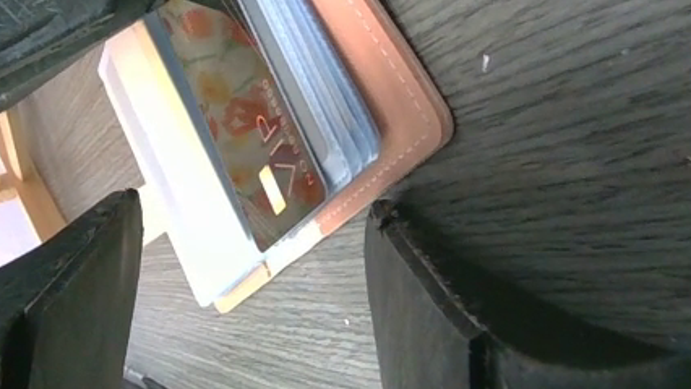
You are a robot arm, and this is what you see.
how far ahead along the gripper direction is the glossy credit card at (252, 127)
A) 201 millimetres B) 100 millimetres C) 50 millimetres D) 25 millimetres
D)
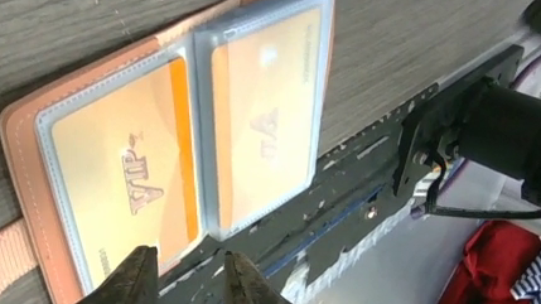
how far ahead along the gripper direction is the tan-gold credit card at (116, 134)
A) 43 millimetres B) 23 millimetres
A)
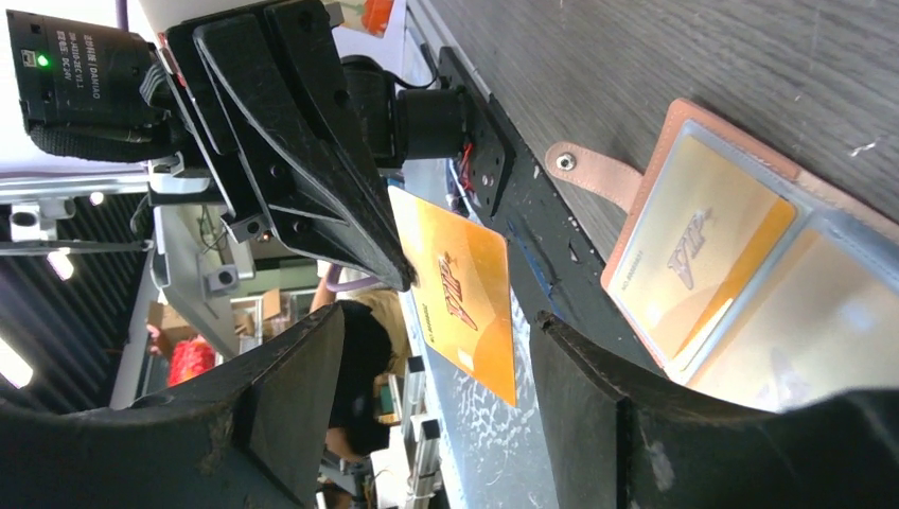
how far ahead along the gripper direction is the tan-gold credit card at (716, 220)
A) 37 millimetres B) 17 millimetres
A)
